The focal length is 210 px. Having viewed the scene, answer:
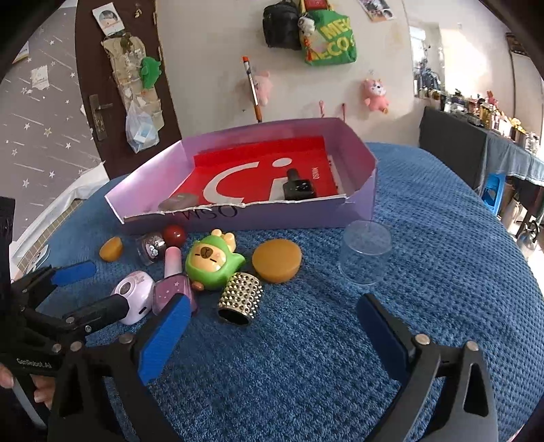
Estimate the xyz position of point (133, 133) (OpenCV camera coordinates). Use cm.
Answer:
(-72.8, -53.9, 81.6)

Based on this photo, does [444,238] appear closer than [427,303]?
No

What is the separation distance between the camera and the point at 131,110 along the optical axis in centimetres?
78.8

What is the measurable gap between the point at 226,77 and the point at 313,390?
61.00 inches

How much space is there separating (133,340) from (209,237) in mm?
108

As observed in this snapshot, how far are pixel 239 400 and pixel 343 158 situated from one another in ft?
1.075

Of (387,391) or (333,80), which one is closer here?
(387,391)

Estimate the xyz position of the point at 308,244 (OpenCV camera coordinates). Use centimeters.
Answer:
(3.2, 0.7, 18.6)

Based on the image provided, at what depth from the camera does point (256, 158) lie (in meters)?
0.365

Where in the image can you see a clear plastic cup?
(366,252)

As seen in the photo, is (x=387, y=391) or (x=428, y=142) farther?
(x=428, y=142)

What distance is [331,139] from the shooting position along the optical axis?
0.331 metres

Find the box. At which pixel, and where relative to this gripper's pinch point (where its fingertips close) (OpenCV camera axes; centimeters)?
(360,163), offset (9.5, -11.6, 7.4)

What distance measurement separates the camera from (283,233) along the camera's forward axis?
20.2cm

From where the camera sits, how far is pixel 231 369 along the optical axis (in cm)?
11.1

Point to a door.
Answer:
[93, 62]

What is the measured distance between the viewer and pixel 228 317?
0.135 m

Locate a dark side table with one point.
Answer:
(452, 150)

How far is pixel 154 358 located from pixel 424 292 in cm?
17.5

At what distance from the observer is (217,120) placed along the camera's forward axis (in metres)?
1.298

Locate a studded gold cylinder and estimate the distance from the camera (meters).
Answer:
(241,299), 0.127 meters

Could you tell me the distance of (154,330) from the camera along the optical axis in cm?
7.1
